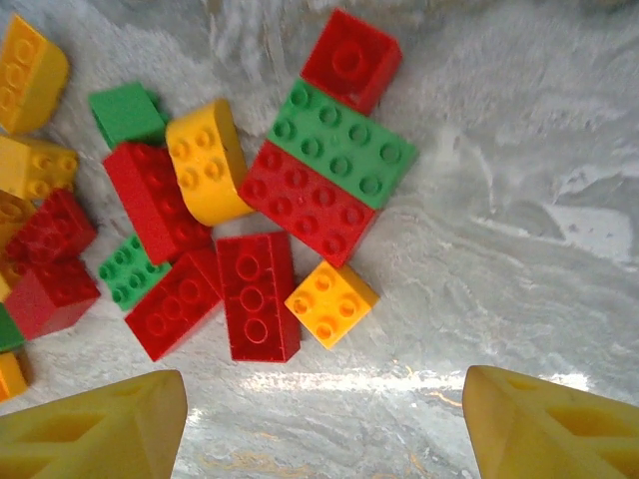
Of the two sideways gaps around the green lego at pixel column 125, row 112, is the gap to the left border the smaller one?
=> yes
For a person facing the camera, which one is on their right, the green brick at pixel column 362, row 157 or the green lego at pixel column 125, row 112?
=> the green lego
